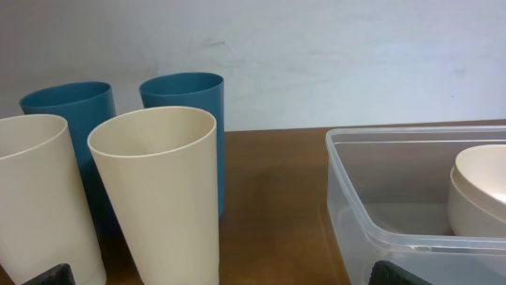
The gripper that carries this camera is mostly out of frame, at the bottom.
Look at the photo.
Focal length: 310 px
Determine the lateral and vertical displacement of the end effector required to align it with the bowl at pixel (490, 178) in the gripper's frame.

Right 29.7 centimetres / down 8.6 centimetres

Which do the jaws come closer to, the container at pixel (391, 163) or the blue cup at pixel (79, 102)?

The blue cup

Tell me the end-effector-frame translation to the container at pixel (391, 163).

Right 19.7 centimetres / down 8.0 centimetres / forward 26.0 centimetres

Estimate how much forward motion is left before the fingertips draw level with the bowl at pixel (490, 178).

Approx. 23.1 centimetres

